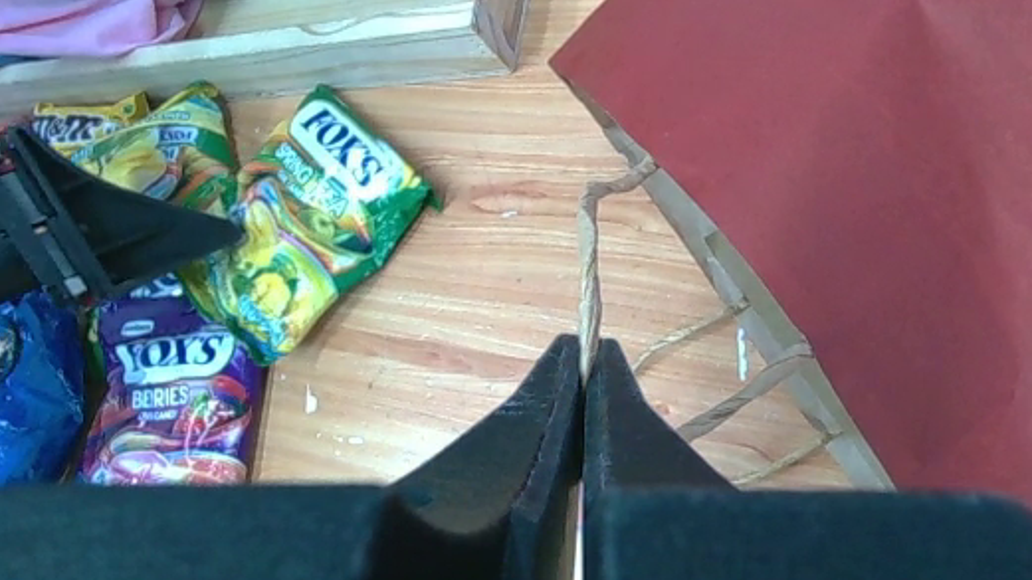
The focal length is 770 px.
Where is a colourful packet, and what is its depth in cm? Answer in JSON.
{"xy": [329, 202], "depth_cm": 45.0}
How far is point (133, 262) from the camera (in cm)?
43.1
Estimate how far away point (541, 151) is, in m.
0.444
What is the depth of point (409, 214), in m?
0.449
